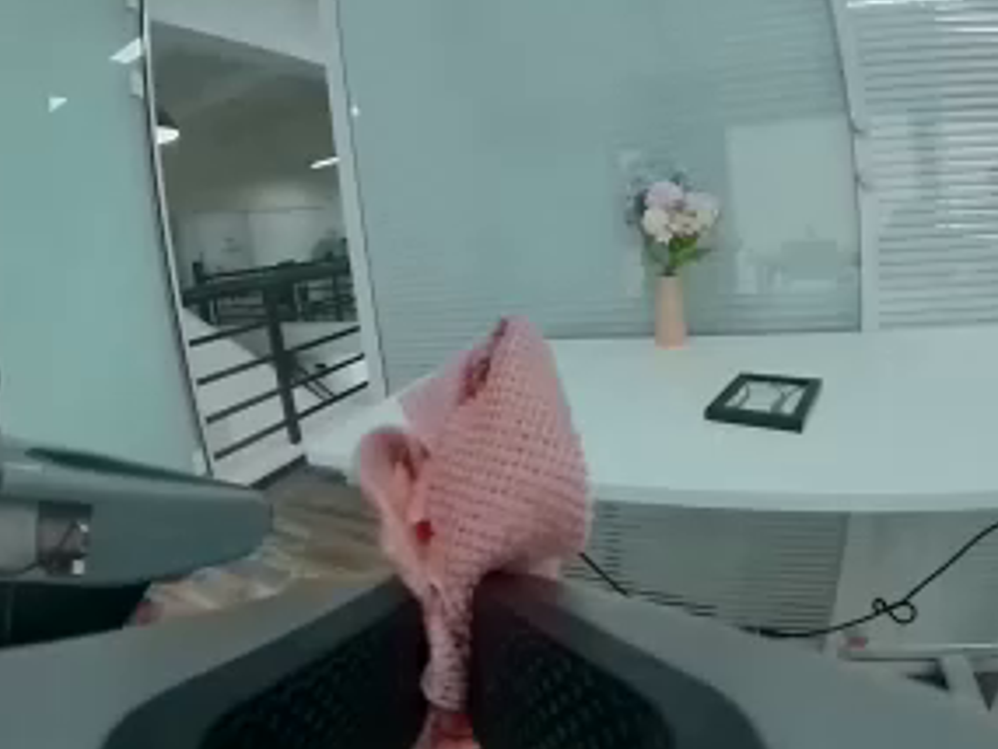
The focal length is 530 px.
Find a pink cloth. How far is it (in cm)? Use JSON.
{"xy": [481, 488], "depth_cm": 10.0}
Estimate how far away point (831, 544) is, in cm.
87.2
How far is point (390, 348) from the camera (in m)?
1.318
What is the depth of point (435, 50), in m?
1.119
